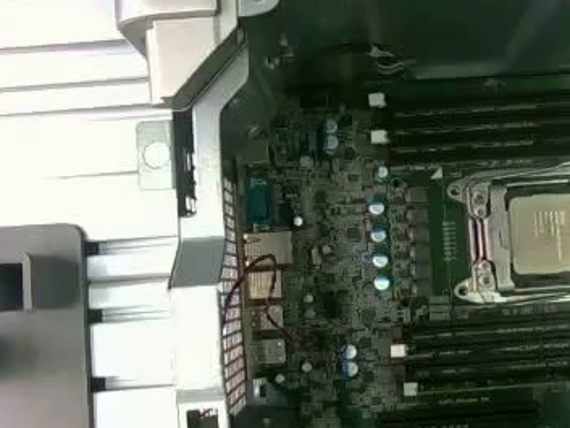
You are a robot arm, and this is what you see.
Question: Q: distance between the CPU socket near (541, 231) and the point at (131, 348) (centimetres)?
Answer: approx 24.3 cm

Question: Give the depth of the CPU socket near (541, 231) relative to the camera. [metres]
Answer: About 0.336 m from the camera.

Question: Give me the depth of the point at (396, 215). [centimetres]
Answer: That's 35.4 cm.

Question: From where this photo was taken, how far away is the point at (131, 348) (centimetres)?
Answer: That's 38.3 cm.

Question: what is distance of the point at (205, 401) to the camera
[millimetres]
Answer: It's about 206 mm away.

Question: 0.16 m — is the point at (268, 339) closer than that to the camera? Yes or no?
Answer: No.

